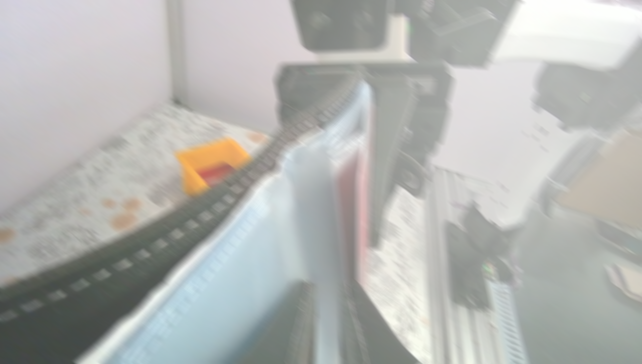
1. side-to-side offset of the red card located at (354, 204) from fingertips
Right 0.9 centimeters.
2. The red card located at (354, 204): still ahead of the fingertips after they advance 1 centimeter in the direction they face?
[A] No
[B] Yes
[B]
